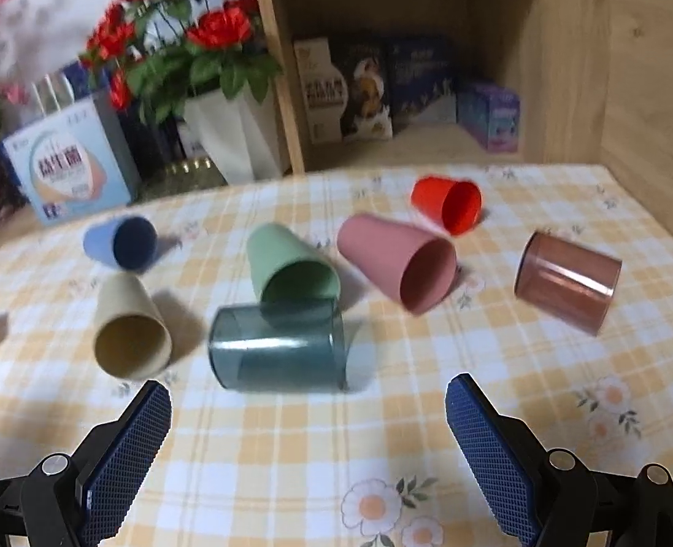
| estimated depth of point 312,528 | 19.8 centimeters. |
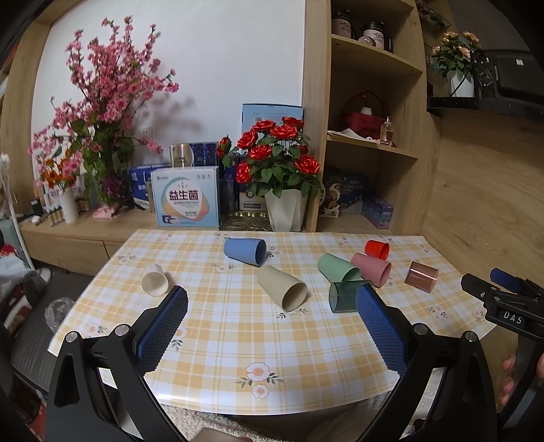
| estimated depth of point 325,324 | 38.4 centimeters. |
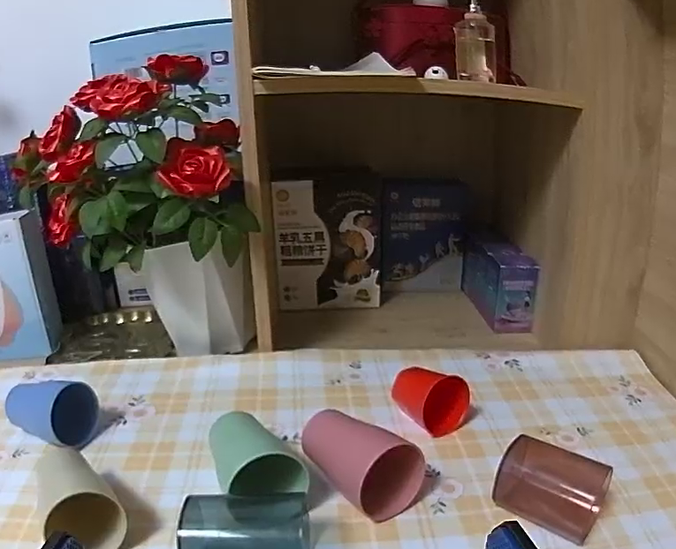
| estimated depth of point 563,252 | 72.3 centimeters. |
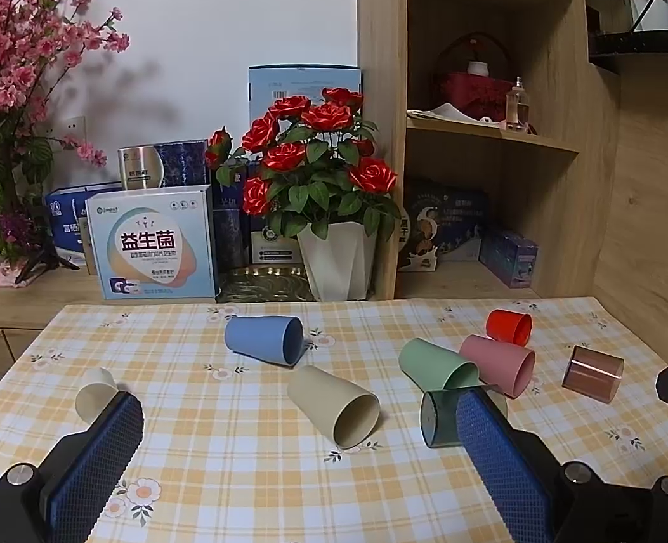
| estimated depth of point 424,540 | 30.2 centimeters. |
